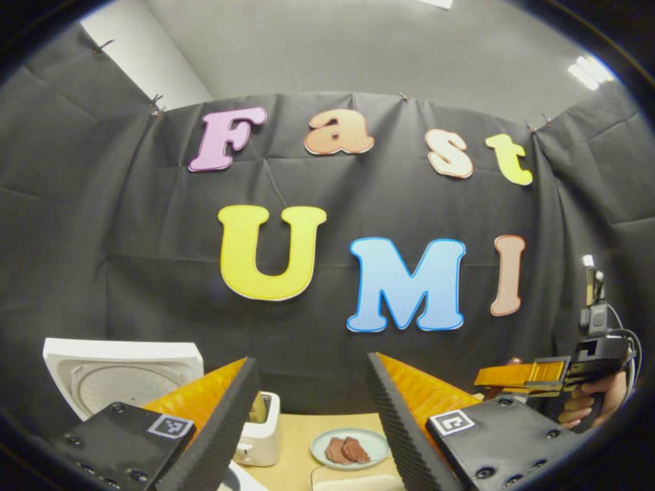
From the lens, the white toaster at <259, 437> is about 37 centimetres away.
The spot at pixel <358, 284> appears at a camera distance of 73 centimetres.
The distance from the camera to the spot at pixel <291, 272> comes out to 74 centimetres.
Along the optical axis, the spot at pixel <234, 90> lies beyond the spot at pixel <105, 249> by 128 centimetres.
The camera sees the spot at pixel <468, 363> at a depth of 65 centimetres.
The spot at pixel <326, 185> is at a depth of 80 centimetres.
